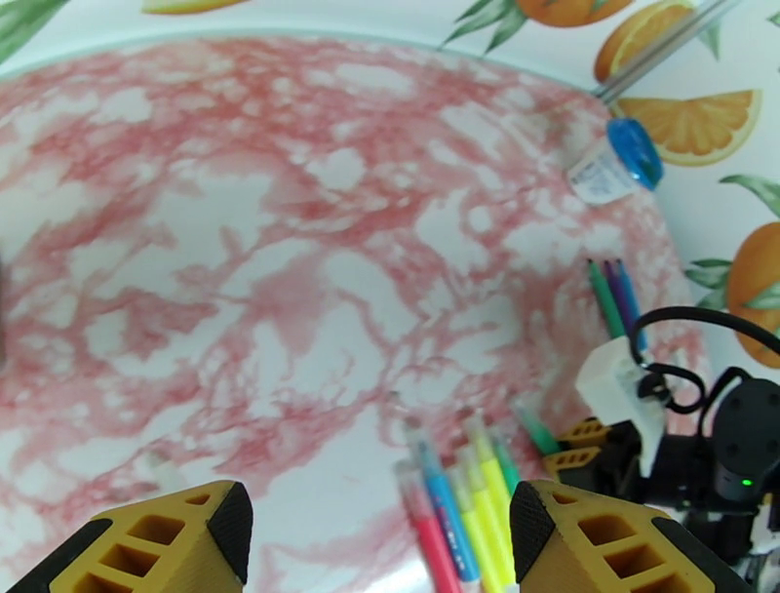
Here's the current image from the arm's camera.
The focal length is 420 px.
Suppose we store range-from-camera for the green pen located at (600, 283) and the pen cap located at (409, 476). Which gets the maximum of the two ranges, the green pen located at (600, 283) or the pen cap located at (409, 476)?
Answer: the green pen
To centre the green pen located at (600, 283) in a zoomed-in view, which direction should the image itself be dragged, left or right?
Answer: left
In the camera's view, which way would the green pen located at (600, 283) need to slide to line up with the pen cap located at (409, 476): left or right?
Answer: left
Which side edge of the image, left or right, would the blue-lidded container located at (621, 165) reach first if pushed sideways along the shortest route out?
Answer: right
